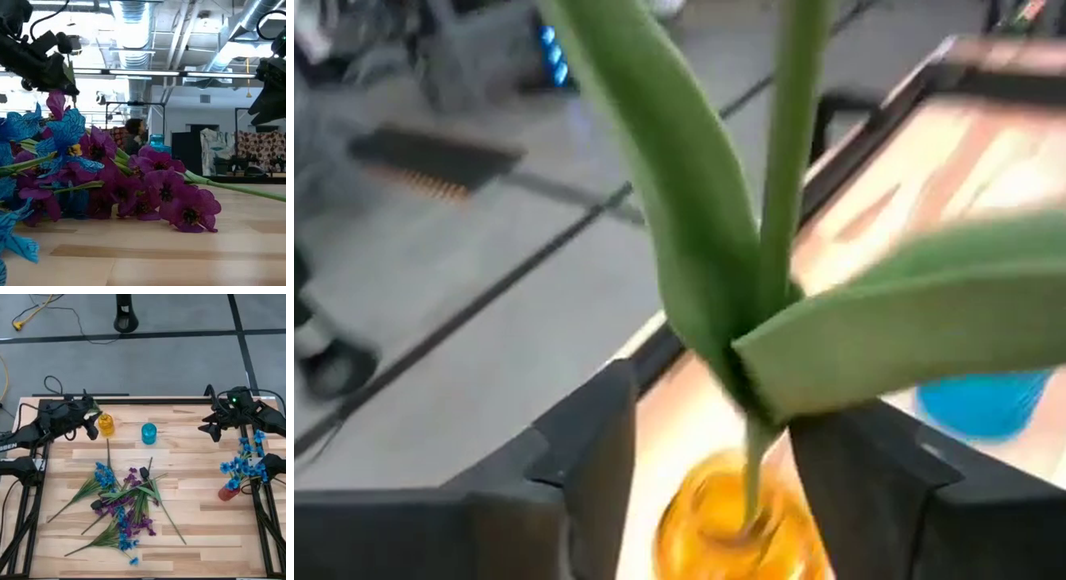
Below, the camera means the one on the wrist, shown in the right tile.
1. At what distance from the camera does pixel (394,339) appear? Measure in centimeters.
176.9
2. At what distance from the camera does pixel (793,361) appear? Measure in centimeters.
8.1
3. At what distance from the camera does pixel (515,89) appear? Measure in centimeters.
347.9
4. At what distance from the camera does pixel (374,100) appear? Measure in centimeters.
372.2
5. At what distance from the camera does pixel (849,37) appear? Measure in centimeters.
312.7
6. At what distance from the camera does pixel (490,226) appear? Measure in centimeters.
222.4
